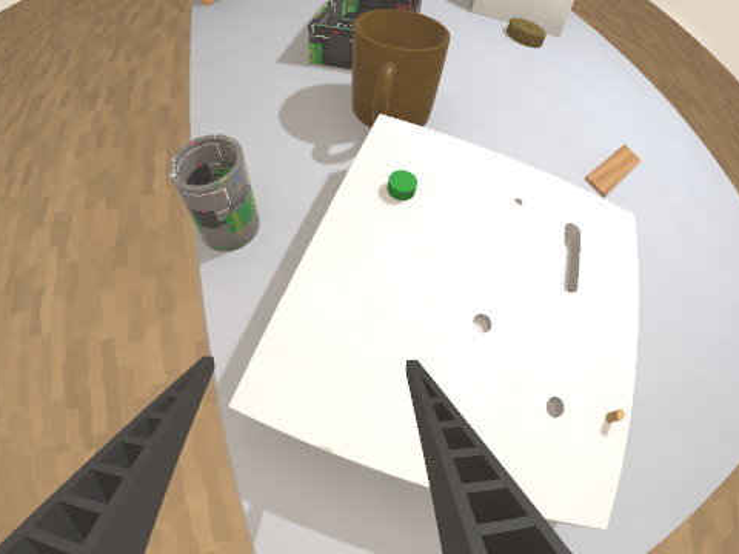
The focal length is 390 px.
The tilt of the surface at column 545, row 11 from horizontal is 90 deg.
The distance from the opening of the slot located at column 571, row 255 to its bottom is 13 millimetres.
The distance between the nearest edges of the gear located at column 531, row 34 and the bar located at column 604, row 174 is 187 millimetres.
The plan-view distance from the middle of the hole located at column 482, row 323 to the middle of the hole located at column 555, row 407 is 58 millimetres.
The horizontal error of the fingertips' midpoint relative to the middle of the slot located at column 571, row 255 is 166 millimetres.
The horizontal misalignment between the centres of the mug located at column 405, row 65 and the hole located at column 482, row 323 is 226 millimetres.
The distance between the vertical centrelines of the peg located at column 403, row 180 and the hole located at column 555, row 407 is 147 millimetres.
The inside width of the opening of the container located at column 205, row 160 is 38 millimetres.
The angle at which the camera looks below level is 63 deg.
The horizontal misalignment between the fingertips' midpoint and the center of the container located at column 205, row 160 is 139 millimetres.
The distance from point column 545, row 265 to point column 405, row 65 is 170 millimetres.
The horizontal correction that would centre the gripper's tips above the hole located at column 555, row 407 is 119 millimetres.
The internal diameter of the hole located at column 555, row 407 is 11 millimetres.
